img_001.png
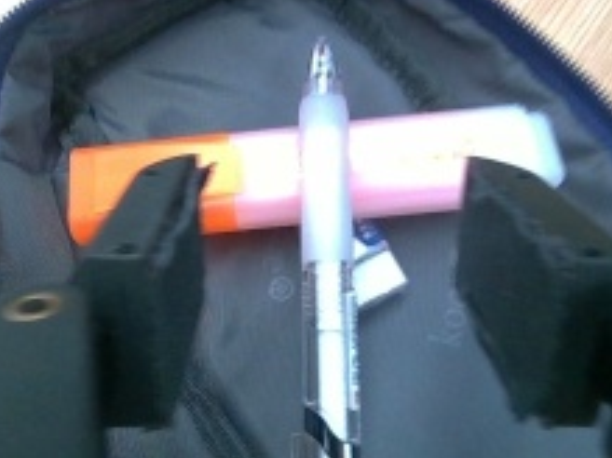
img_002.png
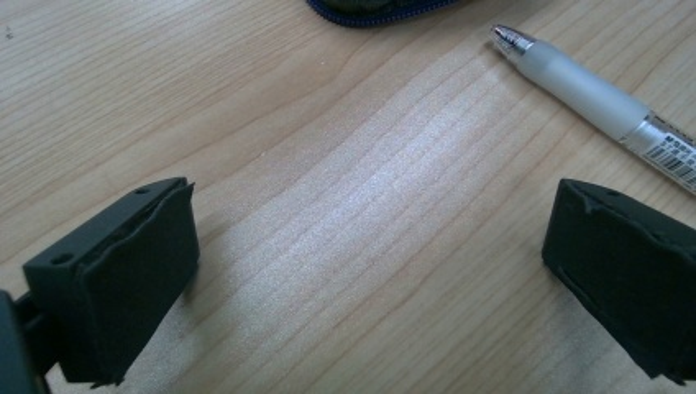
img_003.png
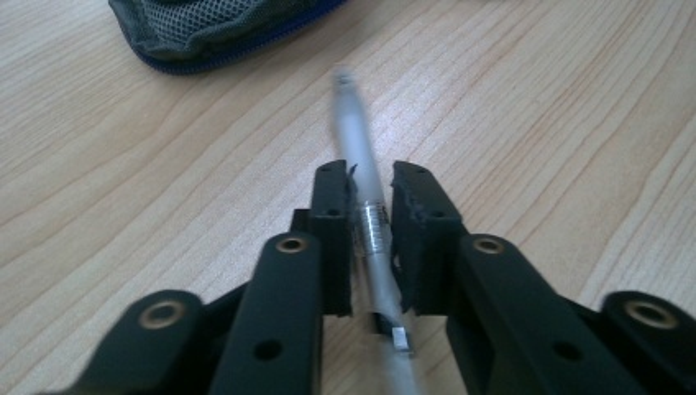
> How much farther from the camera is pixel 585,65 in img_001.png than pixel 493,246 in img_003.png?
12.7 centimetres
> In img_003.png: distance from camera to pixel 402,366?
~9.7 centimetres
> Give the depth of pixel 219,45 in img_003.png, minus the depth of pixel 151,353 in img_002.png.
3.6 centimetres
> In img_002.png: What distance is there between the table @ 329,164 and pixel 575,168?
~7.5 centimetres
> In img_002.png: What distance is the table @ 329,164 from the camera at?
~10.8 centimetres
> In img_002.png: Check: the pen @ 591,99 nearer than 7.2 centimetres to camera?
no
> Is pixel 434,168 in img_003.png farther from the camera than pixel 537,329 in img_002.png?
yes
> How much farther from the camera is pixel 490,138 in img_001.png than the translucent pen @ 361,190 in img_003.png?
4.7 centimetres
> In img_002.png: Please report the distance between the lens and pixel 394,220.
~10.2 centimetres
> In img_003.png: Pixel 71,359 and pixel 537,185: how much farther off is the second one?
~2.3 centimetres
